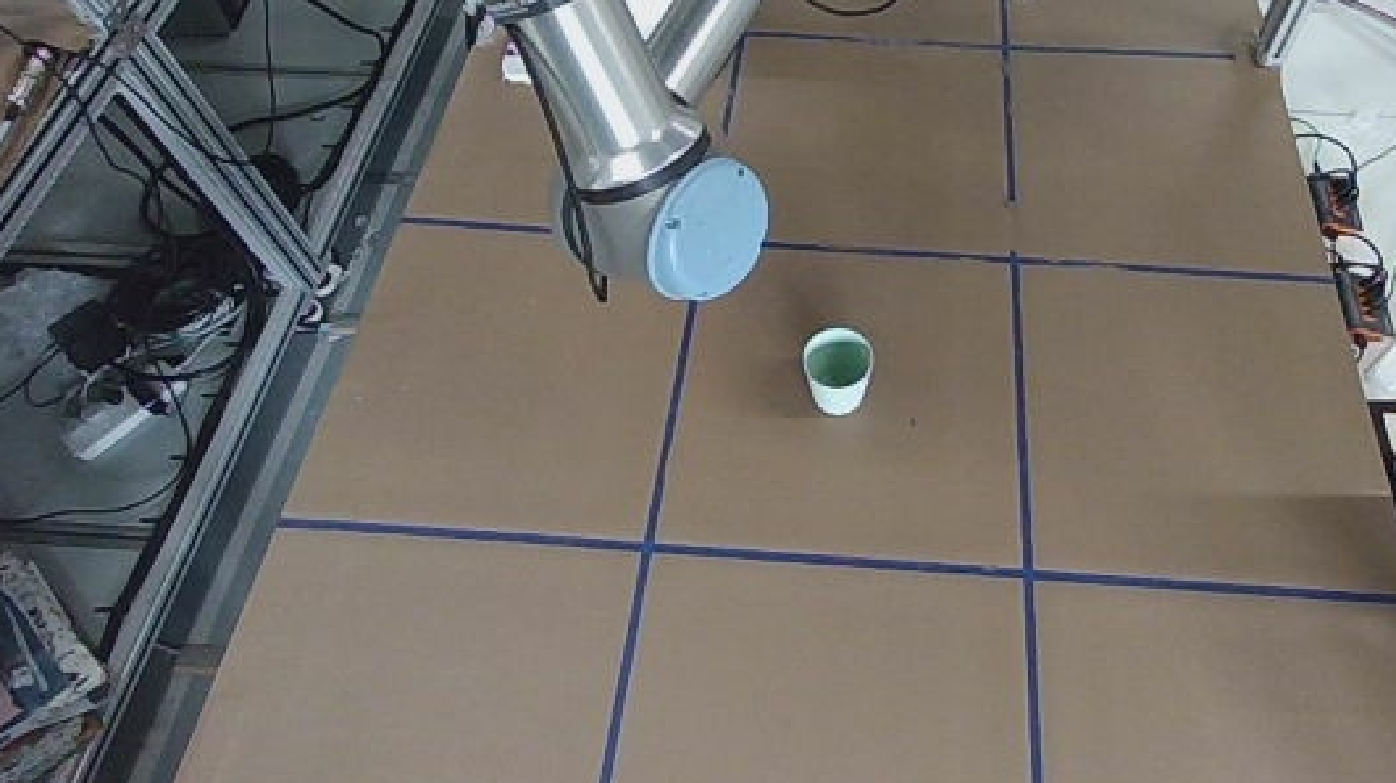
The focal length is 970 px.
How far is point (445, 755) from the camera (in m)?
0.911
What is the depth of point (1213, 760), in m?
0.908
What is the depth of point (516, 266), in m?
1.232
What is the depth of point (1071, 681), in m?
0.947
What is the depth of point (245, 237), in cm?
195.4
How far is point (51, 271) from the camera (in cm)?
206.3
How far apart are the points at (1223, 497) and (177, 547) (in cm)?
177.8
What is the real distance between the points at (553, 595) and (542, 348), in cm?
30.0
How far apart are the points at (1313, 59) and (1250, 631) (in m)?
1.024
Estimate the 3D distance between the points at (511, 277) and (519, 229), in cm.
7.3
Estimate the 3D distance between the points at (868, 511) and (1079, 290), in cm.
39.5
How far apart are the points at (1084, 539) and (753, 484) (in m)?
0.360
